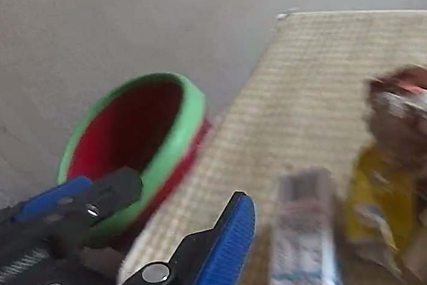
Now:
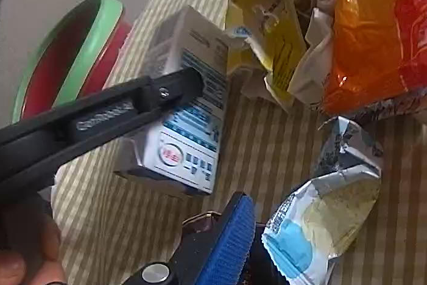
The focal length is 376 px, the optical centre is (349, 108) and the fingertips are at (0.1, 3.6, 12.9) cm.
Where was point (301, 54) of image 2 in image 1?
[417, 230]
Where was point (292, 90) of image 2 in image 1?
[411, 267]
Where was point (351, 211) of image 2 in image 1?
out of view
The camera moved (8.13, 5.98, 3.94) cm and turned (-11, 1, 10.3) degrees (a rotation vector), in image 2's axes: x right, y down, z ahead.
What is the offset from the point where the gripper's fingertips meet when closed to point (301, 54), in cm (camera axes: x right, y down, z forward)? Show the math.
In image 1: (417, 230)
Lens distortion: small
Corrected for the turn = (417, 230) rotated by (11, -1, -10.3) degrees = (421, 141)
Parallax in x = 421 − 301 = 120 px
Pixels from centre = 421 − 349 = 72 px
Depth = (focal length × move right − pixels from centre × move ahead) ÷ parallax = (376 × 8.13 − 72 × 3.94) ÷ 120 = (3056.88 − 283.68) ÷ 120 = 2773.2 ÷ 120 = 23.1 cm
Right of the camera = (x − centre x) × depth ÷ focal length = (301 − 349) × 23.1 ÷ 376 = -2.9 cm
Down from the camera = (y − centre y) × depth ÷ focal length = (54 − 108) × 23.1 ÷ 376 = -3.3 cm
Offset = (right, down, depth) − fingertips = (-2.9, -3.3, 23.1) − (0.1, 3.6, 12.9) = (-3.0, -6.9, 10.2) cm
Would the fingertips close on that exact spot? no
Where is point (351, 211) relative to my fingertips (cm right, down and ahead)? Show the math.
In image 1: out of view, so can't triangulate
Depth ≈ 16.0 cm
Right of the camera = (x − centre x) × depth ÷ focal length = (351 − 349) × 16.0 ÷ 376 = 0.1 cm
Down from the camera = (y − centre y) × depth ÷ focal length = (211 − 108) × 16.0 ÷ 376 = 4.4 cm
Offset = (right, down, depth) − fingertips = (0.1, 4.4, 16.0) − (0.1, 3.6, 12.9) = (0.0, 0.8, 3.1) cm
Would the fingertips close on that exact spot? no
